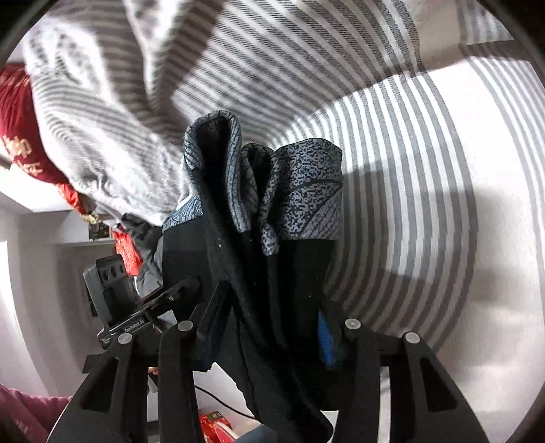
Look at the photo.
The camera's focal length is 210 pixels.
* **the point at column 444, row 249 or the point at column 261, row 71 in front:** the point at column 444, row 249
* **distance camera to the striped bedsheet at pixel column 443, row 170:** 123 mm
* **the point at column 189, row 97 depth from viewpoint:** 191 mm
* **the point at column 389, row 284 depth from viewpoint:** 162 mm
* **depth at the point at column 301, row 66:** 148 mm
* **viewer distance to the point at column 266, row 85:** 173 mm
